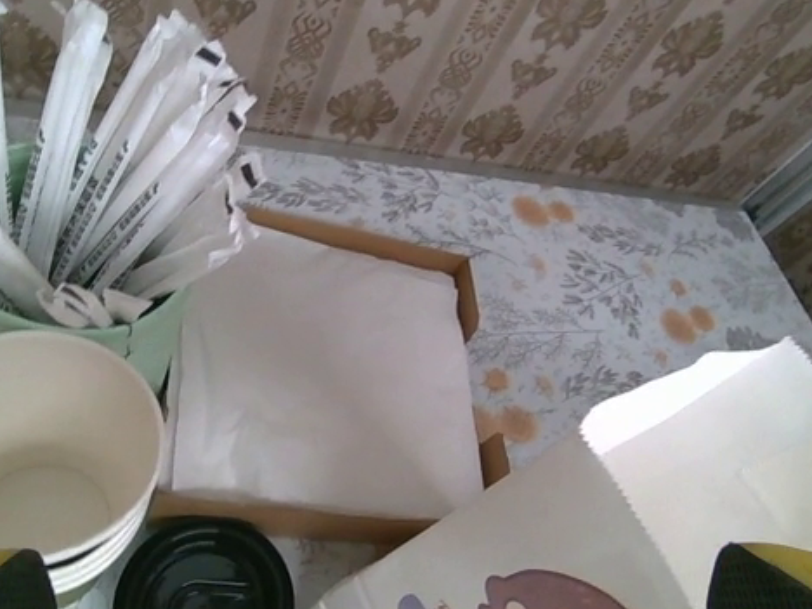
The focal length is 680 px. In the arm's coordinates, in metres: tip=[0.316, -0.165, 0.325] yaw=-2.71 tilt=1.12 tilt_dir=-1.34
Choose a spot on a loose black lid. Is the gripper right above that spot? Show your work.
Loose black lid: pixel (203, 608)
Going straight down, the gripper lands: below the image
Error right in the image: about 0.018 m
Error up in the image: about 0.063 m
Image right, in the arm's axes = (cos(yaw), sin(yaw)) = (cos(-2.71), sin(-2.71)) = (-0.908, -0.418)
Image up, in the arm's axes = (-sin(yaw), cos(yaw)) = (0.418, -0.908)
Move = error right * image right + error up * image up = 0.018 * (-0.908, -0.418) + 0.063 * (0.418, -0.908) = (0.010, -0.065) m
New position = tip + move = (0.316, -0.165) + (0.010, -0.065) = (0.326, -0.230) m
Length of the move = sqrt(0.010^2 + (-0.065)^2) = 0.066 m
Lined up (within 0.02 m)? 0.066 >= 0.02, so no
